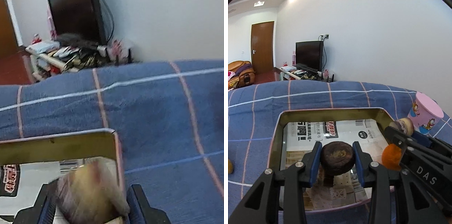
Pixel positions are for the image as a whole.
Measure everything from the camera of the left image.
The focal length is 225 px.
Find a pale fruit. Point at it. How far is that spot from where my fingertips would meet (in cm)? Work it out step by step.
Where the fingertips would meet: pixel (91, 194), depth ≈ 12.9 cm
Pale fruit: pixel (92, 199), depth ≈ 9.8 cm
Ahead = object depth - fingertip depth = 9.8 - 12.9 = -3.1 cm
Right of the fingertips ≈ 0.1 cm
Down from the fingertips ≈ -0.7 cm
Total distance = sqrt(ahead^2 + right^2 + down^2) = sqrt((-3.1)^2 + 0.1^2 + (-0.7)^2) = 3.2 cm
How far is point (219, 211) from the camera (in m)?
0.15
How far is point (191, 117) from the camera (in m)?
0.21
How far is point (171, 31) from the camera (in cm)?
102.8
